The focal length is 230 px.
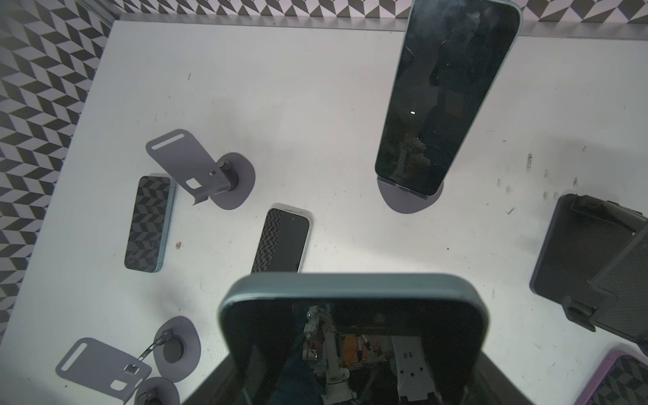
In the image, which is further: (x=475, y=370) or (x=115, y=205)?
(x=115, y=205)

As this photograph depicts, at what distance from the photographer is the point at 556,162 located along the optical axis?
273 millimetres

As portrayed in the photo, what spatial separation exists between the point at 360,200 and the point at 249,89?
270 mm

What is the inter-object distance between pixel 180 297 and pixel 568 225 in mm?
534

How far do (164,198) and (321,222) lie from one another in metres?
0.279

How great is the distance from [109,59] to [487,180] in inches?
29.36

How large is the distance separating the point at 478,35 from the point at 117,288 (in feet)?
1.896

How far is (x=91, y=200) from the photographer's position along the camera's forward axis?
1.381 ft

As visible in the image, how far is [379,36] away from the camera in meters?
0.348

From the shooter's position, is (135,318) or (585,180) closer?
(585,180)

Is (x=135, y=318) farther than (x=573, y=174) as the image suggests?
Yes

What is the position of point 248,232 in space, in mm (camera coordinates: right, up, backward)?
(-152, -29, -344)

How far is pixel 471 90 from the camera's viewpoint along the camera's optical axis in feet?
0.551

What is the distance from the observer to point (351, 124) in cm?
33.5

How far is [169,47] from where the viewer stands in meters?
0.438

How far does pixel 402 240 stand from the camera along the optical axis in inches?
11.64

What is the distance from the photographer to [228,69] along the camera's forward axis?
1.309ft

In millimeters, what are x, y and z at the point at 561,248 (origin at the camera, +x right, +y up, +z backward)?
(238, -36, -253)

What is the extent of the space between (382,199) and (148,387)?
1.448ft

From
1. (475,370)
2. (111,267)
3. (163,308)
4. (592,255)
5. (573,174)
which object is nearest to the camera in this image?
(475,370)

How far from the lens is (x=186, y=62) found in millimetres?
422

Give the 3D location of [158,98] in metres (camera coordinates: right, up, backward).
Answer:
(-0.360, 0.203, -0.424)

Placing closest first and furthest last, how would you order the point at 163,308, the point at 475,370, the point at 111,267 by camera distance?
1. the point at 475,370
2. the point at 163,308
3. the point at 111,267
